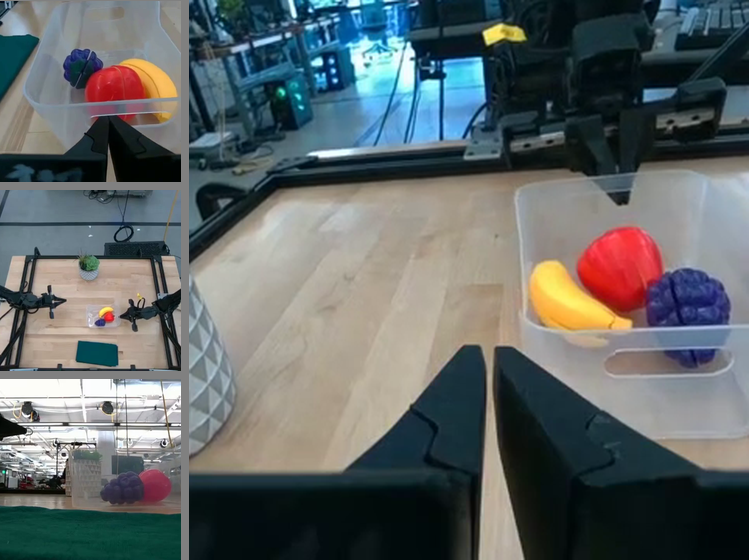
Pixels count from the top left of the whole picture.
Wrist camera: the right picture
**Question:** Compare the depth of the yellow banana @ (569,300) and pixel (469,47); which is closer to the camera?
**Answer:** yellow banana @ (569,300)

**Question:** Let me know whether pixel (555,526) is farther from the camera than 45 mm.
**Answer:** yes

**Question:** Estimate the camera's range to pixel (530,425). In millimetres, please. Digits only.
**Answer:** 77

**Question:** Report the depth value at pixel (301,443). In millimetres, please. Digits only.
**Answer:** 305

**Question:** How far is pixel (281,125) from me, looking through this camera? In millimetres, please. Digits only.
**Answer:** 4191

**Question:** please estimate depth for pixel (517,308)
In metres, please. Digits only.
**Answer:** 0.408

